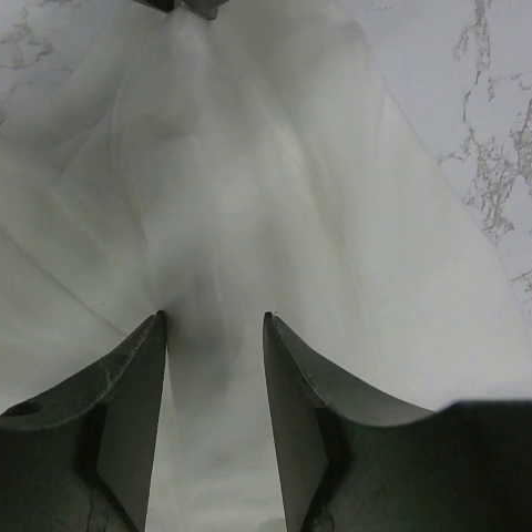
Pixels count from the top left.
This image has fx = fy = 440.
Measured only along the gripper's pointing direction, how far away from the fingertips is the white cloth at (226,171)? around 6.3 centimeters
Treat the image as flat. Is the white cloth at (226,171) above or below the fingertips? above
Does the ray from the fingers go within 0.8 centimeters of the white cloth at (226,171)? nope
